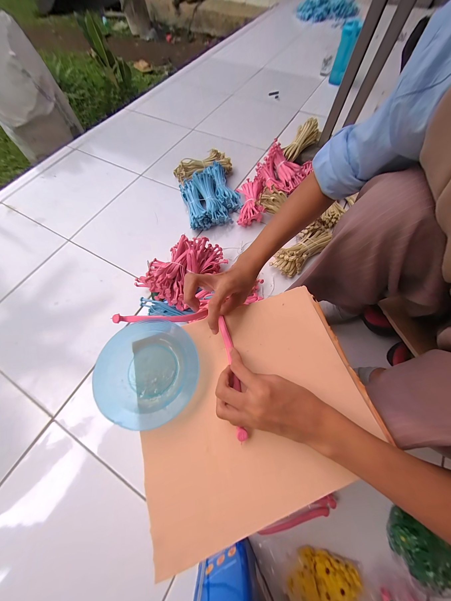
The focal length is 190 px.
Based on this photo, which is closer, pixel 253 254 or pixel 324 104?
pixel 253 254

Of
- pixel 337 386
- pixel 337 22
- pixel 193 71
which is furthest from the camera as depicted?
pixel 337 22

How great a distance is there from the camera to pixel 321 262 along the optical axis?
29.8 centimetres

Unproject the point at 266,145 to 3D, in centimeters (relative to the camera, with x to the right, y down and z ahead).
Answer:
(31.6, -119.2, 148.6)

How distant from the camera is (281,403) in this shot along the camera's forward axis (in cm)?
20.5

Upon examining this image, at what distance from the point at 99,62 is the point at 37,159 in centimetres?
93.6

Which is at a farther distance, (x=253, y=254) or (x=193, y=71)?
(x=193, y=71)

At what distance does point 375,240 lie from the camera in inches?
8.72

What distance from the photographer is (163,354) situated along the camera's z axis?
27.2 centimetres

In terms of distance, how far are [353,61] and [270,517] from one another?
1.060m

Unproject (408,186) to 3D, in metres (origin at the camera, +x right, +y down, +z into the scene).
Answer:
(0.186, -0.116, 0.196)

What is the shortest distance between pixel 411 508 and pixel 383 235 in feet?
0.859

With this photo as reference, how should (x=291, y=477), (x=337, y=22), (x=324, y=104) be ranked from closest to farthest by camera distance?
(x=291, y=477)
(x=324, y=104)
(x=337, y=22)

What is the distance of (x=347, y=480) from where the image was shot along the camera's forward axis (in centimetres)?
21.5

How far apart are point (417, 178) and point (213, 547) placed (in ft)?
1.388

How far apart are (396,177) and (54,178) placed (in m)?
1.139

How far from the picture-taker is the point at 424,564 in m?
0.312

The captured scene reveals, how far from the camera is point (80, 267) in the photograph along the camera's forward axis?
0.704 meters

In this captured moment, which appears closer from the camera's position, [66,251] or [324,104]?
[66,251]

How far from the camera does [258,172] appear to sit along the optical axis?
0.703 m

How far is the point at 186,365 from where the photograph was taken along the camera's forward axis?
25.3 cm

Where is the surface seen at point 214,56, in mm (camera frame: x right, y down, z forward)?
(-72, -1579, 1250)

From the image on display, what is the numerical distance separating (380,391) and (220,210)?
615 millimetres
